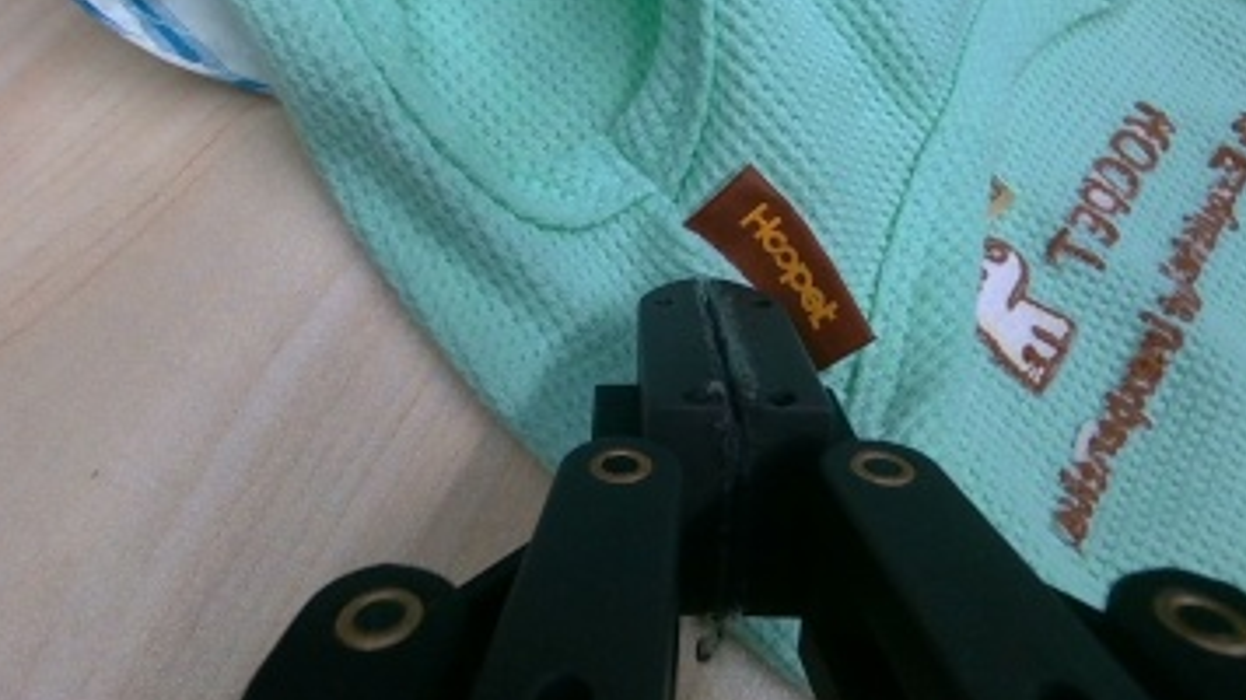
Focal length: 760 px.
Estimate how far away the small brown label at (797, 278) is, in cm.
9.8
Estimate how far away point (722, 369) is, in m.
0.08
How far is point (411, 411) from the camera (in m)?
0.11
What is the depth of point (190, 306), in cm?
10.9
